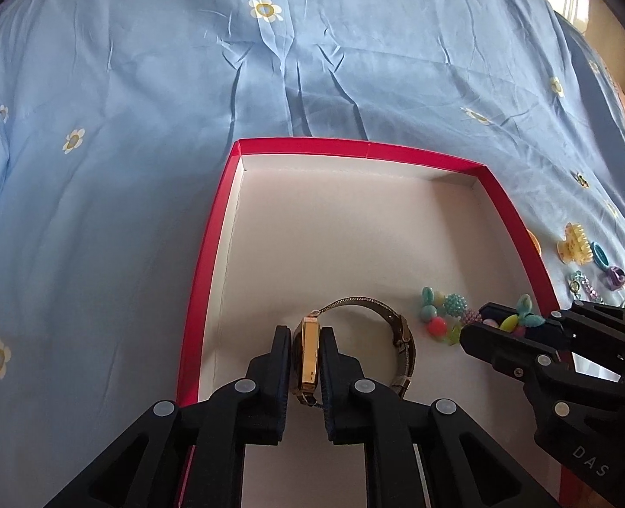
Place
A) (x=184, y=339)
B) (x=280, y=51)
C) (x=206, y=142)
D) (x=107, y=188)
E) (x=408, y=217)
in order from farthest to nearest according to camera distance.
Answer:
1. (x=280, y=51)
2. (x=206, y=142)
3. (x=107, y=188)
4. (x=408, y=217)
5. (x=184, y=339)

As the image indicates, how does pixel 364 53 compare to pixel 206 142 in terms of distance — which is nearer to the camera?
pixel 206 142

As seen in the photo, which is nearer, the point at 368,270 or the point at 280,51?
the point at 368,270

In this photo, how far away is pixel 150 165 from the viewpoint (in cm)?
21.8

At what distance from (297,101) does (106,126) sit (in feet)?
0.877

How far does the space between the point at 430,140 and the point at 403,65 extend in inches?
7.16

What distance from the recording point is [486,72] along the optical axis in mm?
308

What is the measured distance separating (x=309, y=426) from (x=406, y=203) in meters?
0.158

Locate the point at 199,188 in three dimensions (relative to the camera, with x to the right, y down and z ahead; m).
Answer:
(-0.087, -0.051, 0.190)

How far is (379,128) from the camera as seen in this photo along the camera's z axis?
0.244 m

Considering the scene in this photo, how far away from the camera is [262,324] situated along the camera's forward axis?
129mm

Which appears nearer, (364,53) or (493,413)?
(493,413)

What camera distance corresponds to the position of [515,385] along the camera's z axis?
0.110m

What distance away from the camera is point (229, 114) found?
10.82 inches

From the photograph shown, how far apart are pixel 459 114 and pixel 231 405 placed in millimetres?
386

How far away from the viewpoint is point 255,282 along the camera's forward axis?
14.2cm

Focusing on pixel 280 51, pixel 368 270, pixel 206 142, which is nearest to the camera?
pixel 368 270

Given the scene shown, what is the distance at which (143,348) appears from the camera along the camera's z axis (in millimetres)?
117

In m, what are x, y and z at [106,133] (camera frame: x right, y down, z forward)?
(-0.274, -0.168, 0.252)

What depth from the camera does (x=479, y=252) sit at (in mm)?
163

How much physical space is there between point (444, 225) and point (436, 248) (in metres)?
0.025

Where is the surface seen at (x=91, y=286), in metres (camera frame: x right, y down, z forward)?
(-0.154, 0.021, 0.139)

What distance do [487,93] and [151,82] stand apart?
505mm
